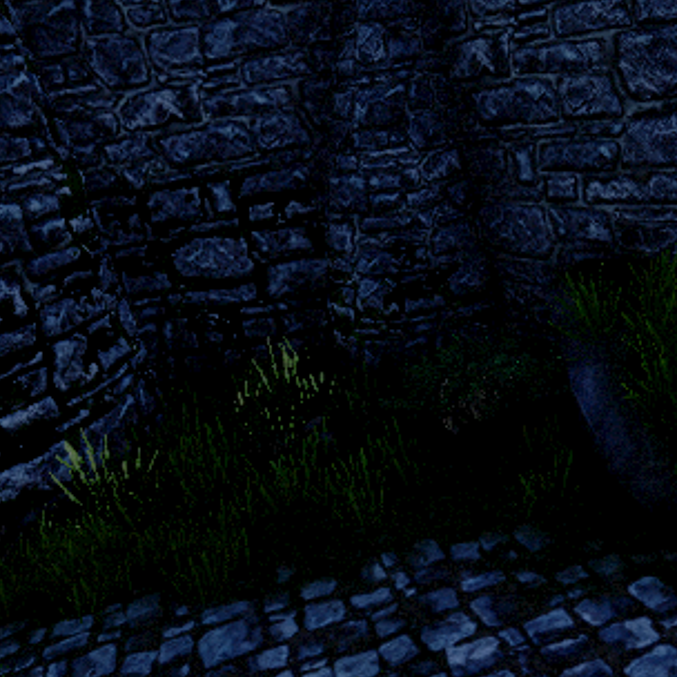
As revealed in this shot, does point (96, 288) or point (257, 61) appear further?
point (257, 61)

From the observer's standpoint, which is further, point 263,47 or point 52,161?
point 263,47

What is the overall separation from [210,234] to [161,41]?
2966 millimetres

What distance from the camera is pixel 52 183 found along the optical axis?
8.62 m

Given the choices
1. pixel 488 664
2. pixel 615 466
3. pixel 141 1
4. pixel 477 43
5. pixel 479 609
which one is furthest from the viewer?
pixel 141 1

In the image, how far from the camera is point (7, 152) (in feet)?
26.6

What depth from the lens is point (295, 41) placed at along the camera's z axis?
32.6 ft

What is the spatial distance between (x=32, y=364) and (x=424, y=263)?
485cm

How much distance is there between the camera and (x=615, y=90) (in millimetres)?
7709

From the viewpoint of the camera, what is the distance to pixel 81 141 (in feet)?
35.3

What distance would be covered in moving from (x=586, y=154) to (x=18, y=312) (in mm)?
6878

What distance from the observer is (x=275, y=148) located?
1058 cm

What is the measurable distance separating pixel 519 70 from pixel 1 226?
6378 mm

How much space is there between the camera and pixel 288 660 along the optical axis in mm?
6005

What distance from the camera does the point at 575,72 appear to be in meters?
7.99

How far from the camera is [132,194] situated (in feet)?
36.2

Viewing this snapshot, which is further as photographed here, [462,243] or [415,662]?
[462,243]

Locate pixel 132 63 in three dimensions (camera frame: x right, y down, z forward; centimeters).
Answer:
(-300, -410, 1026)

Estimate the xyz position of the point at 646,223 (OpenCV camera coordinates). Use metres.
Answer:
(3.72, -1.41, 8.13)

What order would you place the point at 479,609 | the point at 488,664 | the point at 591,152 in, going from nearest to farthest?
1. the point at 488,664
2. the point at 479,609
3. the point at 591,152

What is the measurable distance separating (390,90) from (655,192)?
3.72 m

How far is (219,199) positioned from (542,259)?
16.2ft

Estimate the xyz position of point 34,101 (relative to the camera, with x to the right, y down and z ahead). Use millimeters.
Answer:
(-3557, -2868, 8453)
